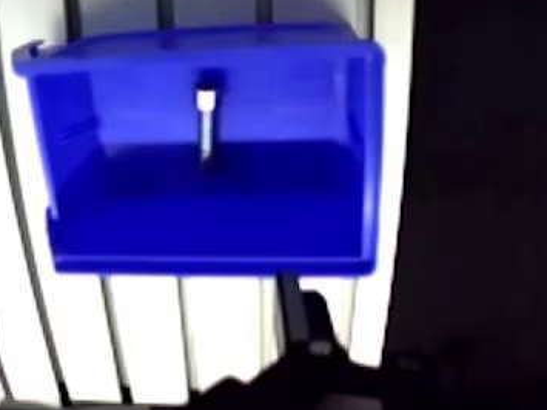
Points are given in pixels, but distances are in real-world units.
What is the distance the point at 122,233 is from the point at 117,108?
0.225ft

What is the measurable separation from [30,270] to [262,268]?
0.597 feet

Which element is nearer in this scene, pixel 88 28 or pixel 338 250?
pixel 338 250

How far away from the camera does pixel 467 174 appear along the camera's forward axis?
129.1cm

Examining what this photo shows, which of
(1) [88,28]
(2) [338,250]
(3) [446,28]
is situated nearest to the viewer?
(2) [338,250]

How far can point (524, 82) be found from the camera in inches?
46.82

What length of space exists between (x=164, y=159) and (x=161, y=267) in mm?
72

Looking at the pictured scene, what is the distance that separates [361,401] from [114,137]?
0.771ft

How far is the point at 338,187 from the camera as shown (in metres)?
0.31

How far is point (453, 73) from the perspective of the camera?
1.19 m

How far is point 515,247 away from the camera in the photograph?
4.511ft

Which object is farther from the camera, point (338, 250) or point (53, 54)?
point (338, 250)

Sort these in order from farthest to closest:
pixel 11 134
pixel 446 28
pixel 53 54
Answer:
pixel 446 28, pixel 11 134, pixel 53 54

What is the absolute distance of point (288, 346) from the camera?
12.7cm

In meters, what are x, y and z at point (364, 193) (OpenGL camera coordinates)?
(0.039, 0.005, -0.250)

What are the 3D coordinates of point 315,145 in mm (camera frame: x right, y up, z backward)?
(22, 31, -309)

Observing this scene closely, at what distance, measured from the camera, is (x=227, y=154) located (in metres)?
0.31

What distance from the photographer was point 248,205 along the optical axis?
1.001 feet

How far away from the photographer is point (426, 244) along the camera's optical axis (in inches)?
54.05

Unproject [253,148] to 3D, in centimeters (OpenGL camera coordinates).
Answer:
(-1.1, 3.0, -31.1)

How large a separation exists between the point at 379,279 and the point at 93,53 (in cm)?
20.9

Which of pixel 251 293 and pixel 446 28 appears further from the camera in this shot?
pixel 446 28

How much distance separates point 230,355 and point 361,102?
201 millimetres
